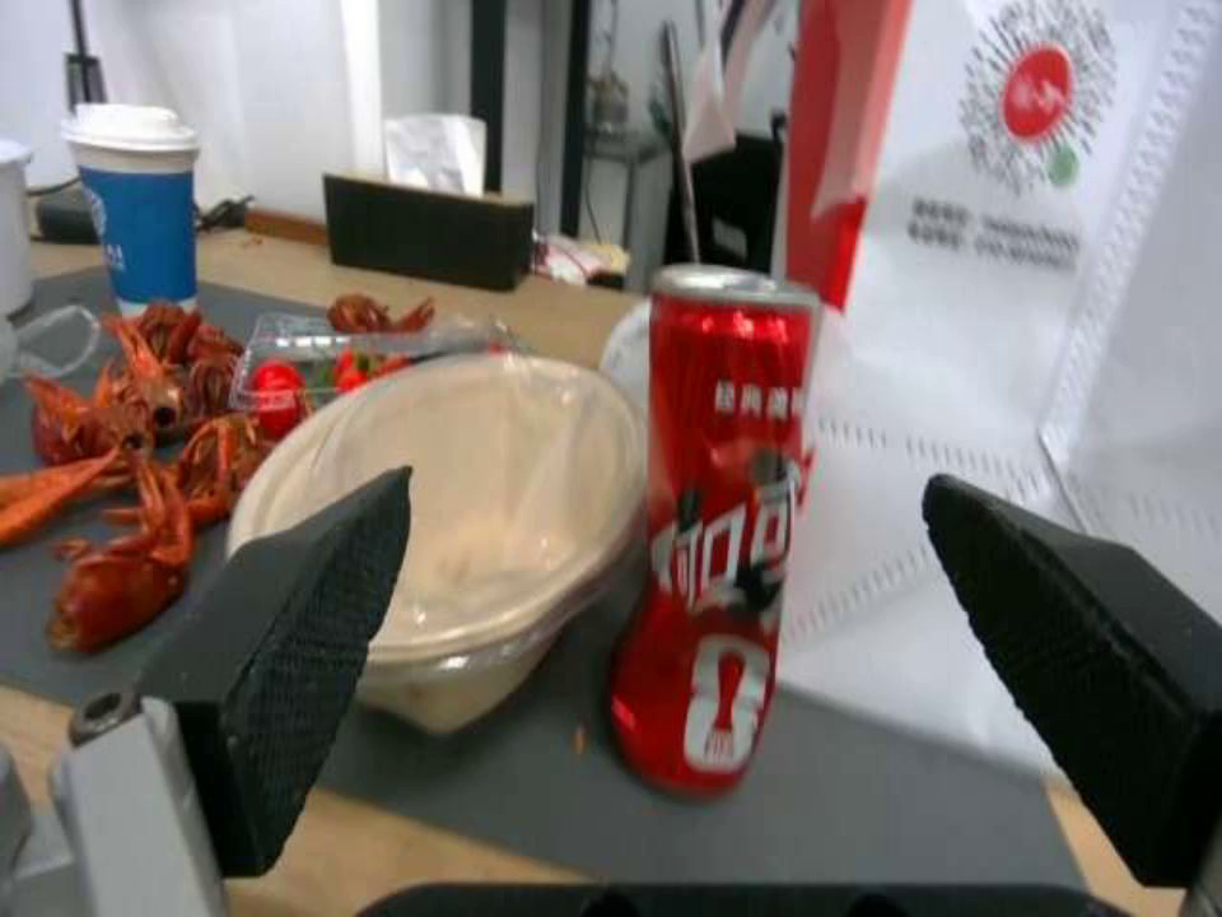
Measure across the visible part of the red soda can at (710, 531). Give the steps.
True span ≈ 4.7 cm
Edge pixels: (649, 525), (790, 540)
Span in pixels = √((790 − 649)² + (540 − 525)²) = 142 px
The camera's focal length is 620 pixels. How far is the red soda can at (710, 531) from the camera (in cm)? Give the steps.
Distance = focal length × true span / span in pixels = 620 × 4.7 / 142 = 20.5 cm
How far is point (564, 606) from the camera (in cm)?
20.6
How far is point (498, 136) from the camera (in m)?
0.91
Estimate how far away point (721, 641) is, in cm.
20.8
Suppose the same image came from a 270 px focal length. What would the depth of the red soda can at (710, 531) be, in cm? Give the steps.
Distance = focal length × true span / span in pixels = 270 × 4.7 / 142 = 8.9 cm
